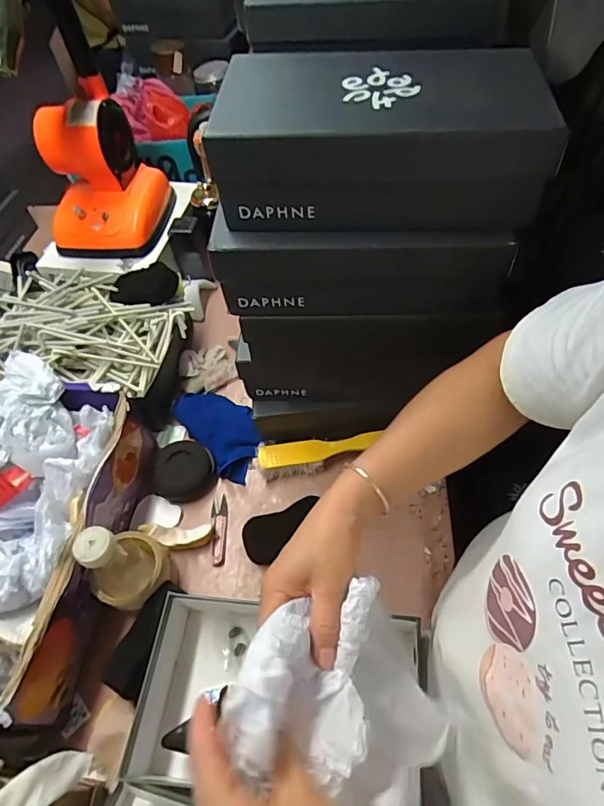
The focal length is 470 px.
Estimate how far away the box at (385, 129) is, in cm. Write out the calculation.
Edge pixels: (204, 140), (566, 140)
True span ≈ 34.8 cm
Apparent span = 566 - 204 = 362 px
Depth = focal length * true span / apparent span = 470 * 34.8 / 362 = 45.2 cm
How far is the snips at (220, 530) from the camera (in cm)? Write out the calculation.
Edge pixels: (222, 493), (222, 566)
True span ≈ 10.5 cm
Apparent span = 566 - 493 = 73 px
Depth = focal length * true span / apparent span = 470 * 10.5 / 73 = 67.6 cm
